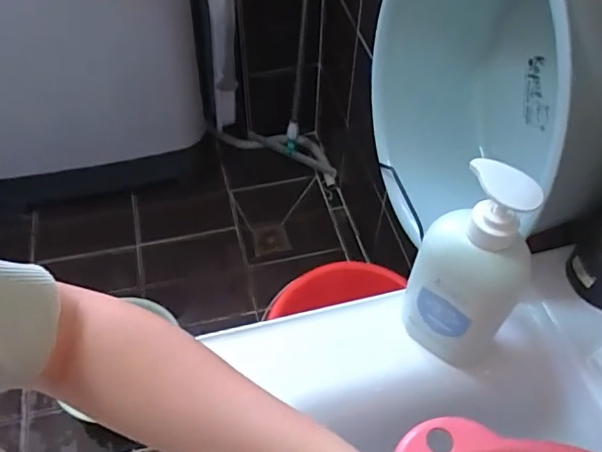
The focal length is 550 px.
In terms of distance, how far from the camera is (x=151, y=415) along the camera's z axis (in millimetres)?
326

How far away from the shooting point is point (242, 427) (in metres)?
0.313

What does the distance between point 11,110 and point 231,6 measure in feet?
2.473

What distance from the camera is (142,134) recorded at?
5.552 feet

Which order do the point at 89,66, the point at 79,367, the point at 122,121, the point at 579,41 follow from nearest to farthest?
the point at 79,367
the point at 579,41
the point at 89,66
the point at 122,121

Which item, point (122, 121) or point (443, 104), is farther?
point (122, 121)

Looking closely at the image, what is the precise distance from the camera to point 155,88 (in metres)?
1.586

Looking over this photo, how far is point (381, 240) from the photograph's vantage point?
170.0 cm

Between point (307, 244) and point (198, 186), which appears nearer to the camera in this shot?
point (307, 244)

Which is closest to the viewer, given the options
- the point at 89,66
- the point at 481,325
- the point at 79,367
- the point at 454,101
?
the point at 79,367

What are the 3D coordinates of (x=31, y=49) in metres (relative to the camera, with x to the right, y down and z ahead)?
(-0.686, -0.448, 1.387)

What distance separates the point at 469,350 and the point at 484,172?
196mm

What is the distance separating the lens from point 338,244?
1.725 meters

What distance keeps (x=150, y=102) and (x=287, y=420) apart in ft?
4.738

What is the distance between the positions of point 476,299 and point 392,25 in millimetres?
450

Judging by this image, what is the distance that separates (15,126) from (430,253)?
1.443 meters

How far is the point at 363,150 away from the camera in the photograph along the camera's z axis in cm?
179.4

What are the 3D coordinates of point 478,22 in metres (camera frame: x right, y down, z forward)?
(0.229, -0.262, 0.703)

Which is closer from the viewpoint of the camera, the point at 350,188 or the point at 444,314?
the point at 444,314

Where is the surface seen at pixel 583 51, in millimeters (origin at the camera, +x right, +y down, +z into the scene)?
(280, -173, 541)

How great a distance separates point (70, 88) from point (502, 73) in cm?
119.6

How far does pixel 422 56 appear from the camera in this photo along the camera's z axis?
2.541ft

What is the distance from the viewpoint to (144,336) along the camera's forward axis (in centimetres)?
32.6
